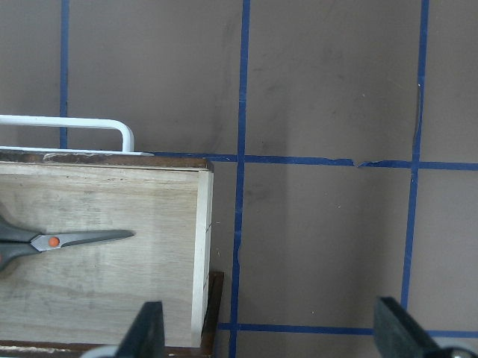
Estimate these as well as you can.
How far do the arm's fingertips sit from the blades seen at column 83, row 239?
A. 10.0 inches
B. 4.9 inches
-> A
